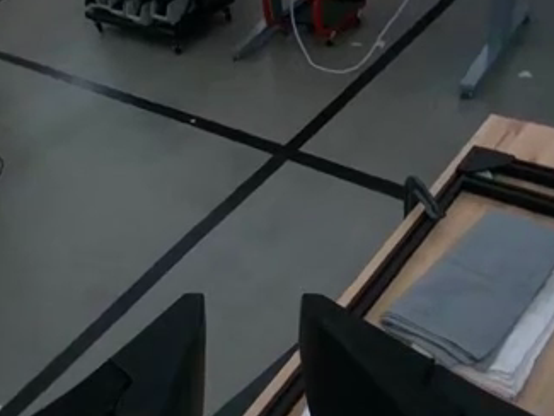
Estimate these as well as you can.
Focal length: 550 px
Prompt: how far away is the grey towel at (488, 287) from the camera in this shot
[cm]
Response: 70.0 cm from the camera.

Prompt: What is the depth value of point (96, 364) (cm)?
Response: Looks like 179.4 cm.

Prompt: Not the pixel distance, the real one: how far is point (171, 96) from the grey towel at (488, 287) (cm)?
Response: Roughly 258.7 cm in a straight line.

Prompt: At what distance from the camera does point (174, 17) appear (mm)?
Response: 3452 mm, roughly.

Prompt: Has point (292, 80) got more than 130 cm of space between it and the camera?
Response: yes

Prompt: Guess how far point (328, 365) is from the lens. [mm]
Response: Point (328, 365) sits about 88 mm away.

